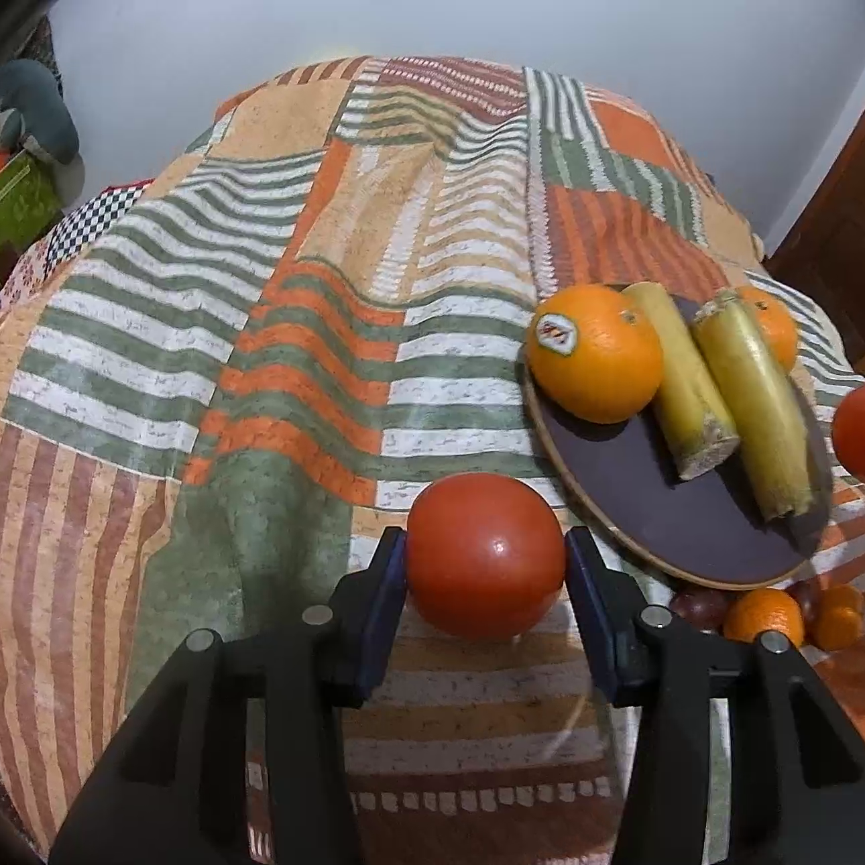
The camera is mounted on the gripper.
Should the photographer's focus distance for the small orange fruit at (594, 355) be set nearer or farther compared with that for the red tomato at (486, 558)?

Farther.

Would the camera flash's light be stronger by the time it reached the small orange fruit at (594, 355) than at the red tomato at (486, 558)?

No.

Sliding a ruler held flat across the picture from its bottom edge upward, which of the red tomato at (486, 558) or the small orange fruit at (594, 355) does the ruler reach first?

The red tomato.

